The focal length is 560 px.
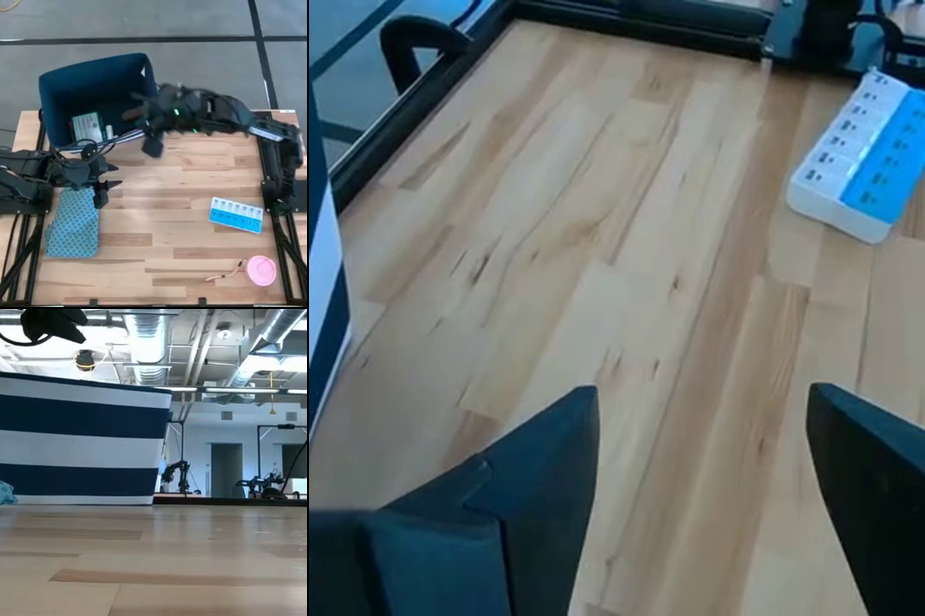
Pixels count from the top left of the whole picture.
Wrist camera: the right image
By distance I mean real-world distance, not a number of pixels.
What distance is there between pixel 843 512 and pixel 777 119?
0.537m

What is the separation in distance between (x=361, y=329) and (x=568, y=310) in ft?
0.514

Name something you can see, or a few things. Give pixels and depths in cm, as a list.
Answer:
- pill organiser (876, 147): 47.5 cm

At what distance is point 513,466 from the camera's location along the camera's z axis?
0.238 feet

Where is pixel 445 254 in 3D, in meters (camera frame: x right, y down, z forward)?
(-0.142, -0.045, 0.474)

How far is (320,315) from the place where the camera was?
0.330 metres

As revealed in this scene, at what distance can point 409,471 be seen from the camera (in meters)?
0.369

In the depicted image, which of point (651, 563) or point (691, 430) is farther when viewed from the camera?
point (691, 430)

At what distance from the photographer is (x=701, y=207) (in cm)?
49.1

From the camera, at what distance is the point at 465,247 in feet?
1.564

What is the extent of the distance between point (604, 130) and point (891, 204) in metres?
0.281

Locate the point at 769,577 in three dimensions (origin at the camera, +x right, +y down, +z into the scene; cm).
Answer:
(9.0, 15.9, 31.8)

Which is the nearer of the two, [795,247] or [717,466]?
[717,466]

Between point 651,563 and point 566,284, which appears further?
point 566,284

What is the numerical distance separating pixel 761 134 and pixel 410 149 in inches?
13.54

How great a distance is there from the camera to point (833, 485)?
3.58 inches

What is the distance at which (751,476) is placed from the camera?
35.2 centimetres

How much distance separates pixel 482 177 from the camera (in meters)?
0.527
